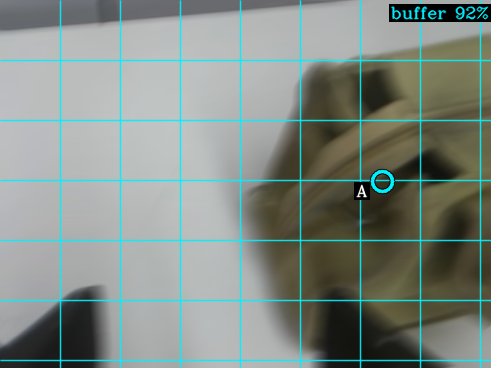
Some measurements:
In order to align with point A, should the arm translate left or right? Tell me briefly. Right, judging by the image.
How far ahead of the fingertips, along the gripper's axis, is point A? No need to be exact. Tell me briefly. Roughly 12 centimetres ahead of the tips.
